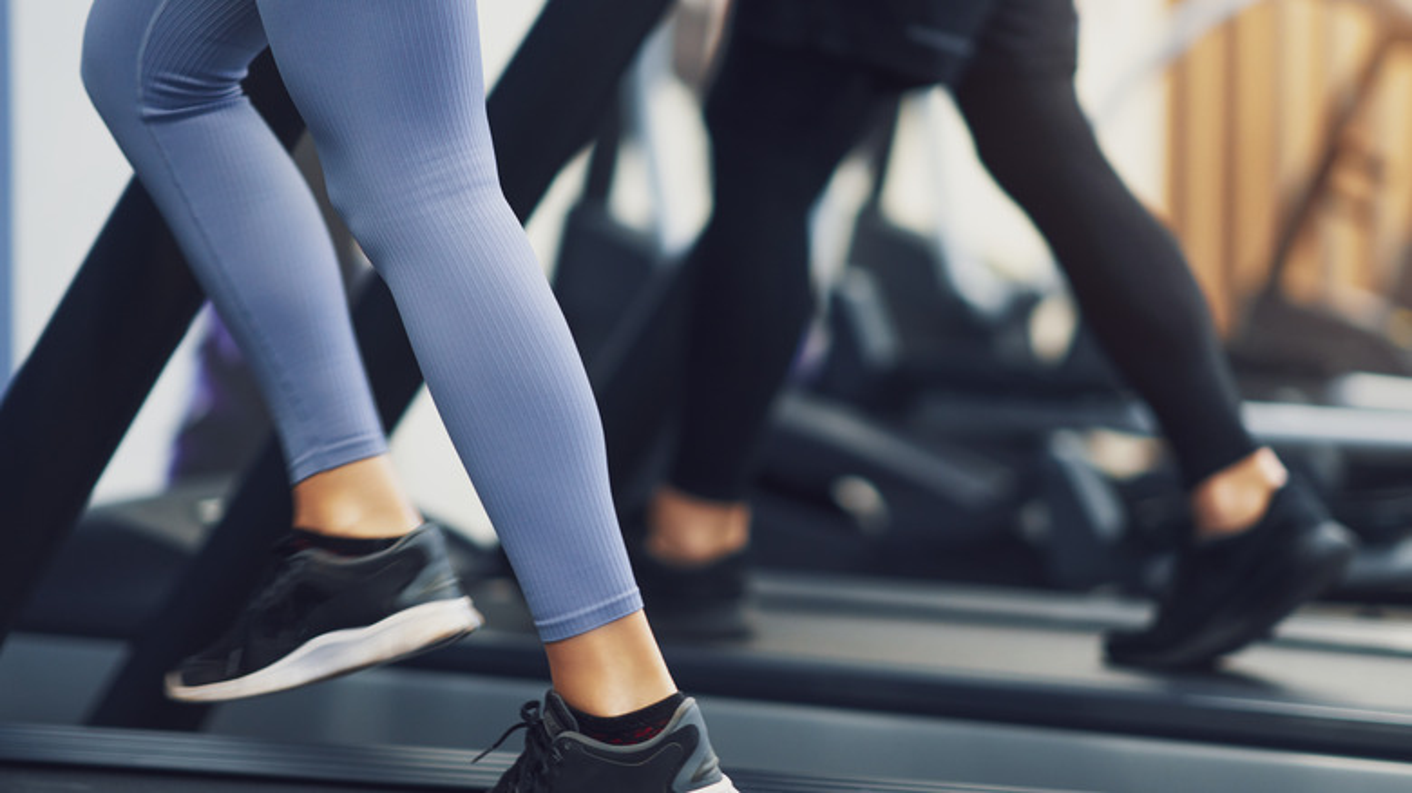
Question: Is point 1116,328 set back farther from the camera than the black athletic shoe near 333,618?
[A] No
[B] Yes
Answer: [B] Yes

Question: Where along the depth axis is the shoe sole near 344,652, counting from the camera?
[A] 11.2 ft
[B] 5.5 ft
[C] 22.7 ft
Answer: [B] 5.5 ft

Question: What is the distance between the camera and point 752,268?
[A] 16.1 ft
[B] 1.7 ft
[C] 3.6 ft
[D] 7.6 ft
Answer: [D] 7.6 ft

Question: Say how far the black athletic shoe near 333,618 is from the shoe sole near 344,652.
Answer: 0.1 ft

